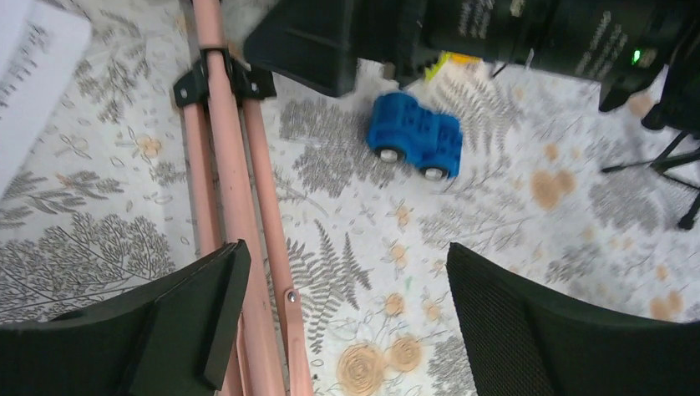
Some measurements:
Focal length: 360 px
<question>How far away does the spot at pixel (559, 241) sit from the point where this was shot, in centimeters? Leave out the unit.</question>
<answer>39.5</answer>
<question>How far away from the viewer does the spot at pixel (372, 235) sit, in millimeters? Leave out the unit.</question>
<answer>304</answer>
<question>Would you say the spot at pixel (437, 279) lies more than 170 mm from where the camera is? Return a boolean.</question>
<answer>True</answer>
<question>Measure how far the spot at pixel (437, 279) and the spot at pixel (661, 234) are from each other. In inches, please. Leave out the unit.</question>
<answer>14.9</answer>
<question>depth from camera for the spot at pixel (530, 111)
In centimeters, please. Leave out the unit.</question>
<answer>43.5</answer>
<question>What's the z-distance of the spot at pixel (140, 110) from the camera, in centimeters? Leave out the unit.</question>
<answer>25.6</answer>
